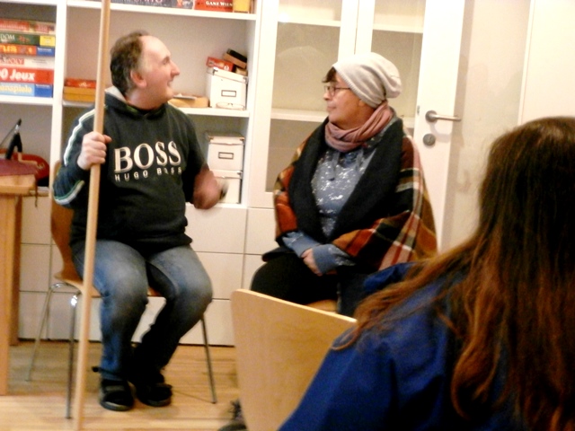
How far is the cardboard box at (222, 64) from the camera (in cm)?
508.9
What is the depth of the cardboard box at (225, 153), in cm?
514.9
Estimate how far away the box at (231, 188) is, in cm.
517.4
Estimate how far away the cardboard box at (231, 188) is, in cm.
517.4
